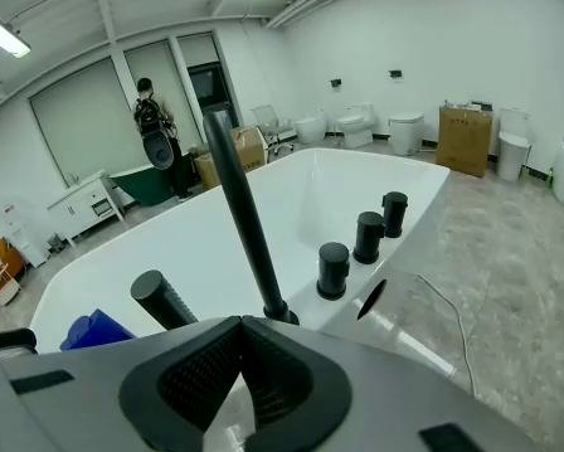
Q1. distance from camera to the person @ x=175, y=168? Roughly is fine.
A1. The camera is 234 cm from the person @ x=175, y=168.

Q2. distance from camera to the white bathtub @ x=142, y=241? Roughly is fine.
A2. The camera is 64 cm from the white bathtub @ x=142, y=241.

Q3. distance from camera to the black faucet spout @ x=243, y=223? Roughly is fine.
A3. The camera is 16 cm from the black faucet spout @ x=243, y=223.

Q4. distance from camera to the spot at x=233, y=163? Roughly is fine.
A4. The camera is 15 cm from the spot at x=233, y=163.

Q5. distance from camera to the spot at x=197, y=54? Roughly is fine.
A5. The camera is 253 cm from the spot at x=197, y=54.

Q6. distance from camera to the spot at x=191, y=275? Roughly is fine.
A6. The camera is 79 cm from the spot at x=191, y=275.

